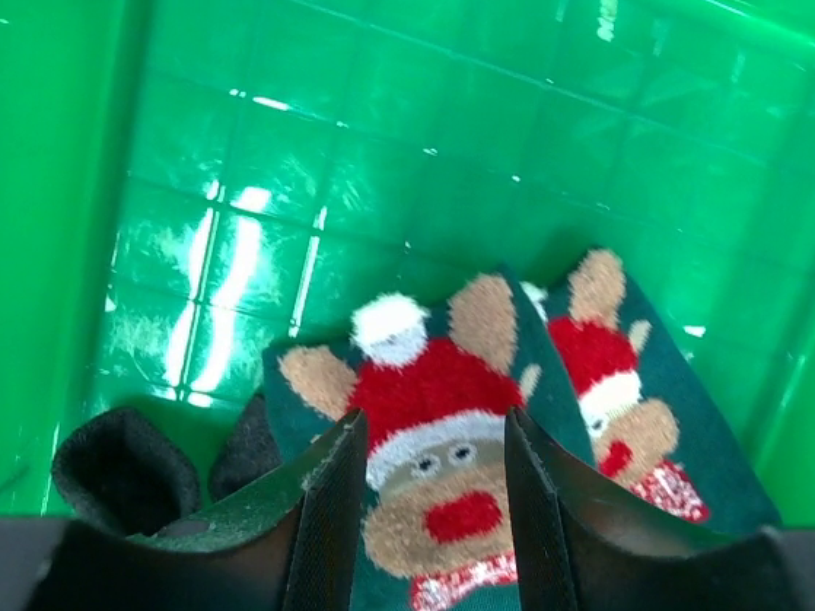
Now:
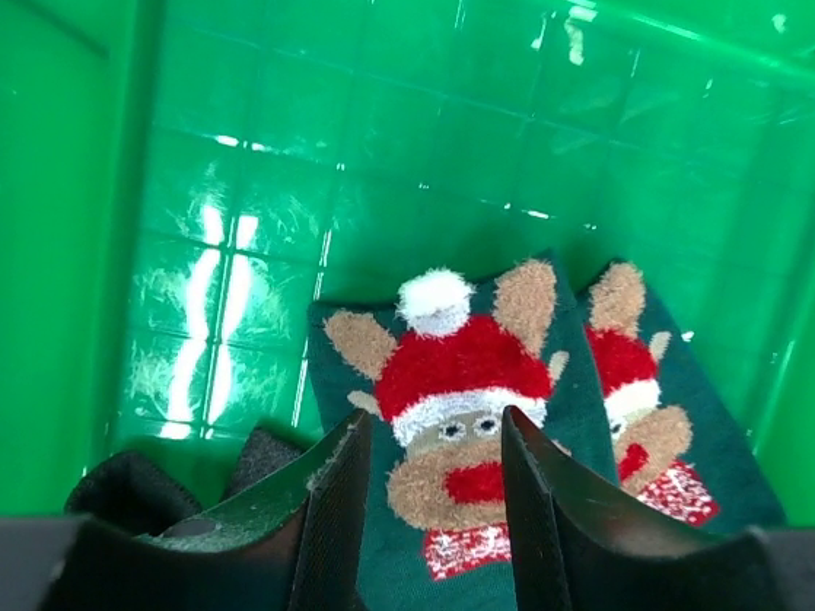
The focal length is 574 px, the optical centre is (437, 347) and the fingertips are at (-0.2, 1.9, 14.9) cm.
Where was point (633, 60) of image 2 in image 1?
[661, 33]
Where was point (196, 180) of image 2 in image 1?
[189, 128]
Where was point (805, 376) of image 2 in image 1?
out of view
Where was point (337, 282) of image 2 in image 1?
[332, 247]
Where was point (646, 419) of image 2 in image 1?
[628, 414]
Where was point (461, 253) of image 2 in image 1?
[463, 225]
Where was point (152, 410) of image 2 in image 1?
[131, 368]
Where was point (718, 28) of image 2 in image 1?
[755, 0]
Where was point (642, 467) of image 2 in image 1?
[626, 465]
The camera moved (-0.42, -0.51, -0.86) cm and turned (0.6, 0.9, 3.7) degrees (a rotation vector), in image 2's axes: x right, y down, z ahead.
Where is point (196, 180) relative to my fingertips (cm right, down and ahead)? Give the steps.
In image 1: (189, 128)
Lens distortion: small
Corrected for the turn = (189, 128) rotated by (-0.6, -0.9, -3.7) degrees = (166, 150)
Parallax in x = 166 - 196 = -30 px
Pixels from centre = 166 - 437 = -271 px
Depth = (focal length * move right - pixels from centre * move ahead) / parallax = (574 * (-0.42) - (-271) * (-0.86)) / (-30) = (-241.08 - 233.06) / (-30) = -474.14 / (-30) = 15.8 cm
Right of the camera = (x - centre x) * depth / focal length = (196 - 437) * 15.8 / 574 = -6.6 cm
Down from the camera = (y - centre y) * depth / focal length = (180 - 347) * 15.8 / 574 = -4.6 cm
Offset = (right, down, depth) - fingertips = (-6.6, -4.6, 15.8) - (-0.2, 1.9, 14.9) = (-6.4, -6.5, 0.9) cm
Between the fingers? no
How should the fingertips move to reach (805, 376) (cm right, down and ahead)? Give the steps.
In image 1: out of view, so can't triangulate
Depth ~ 18.9 cm
Right of the camera ~ 12.3 cm
Down from the camera ~ 1.0 cm
Offset = (right, down, depth) - fingertips = (12.3, 1.0, 18.9) - (-0.2, 1.9, 14.9) = (12.5, -0.9, 4.0) cm
Between the fingers? no
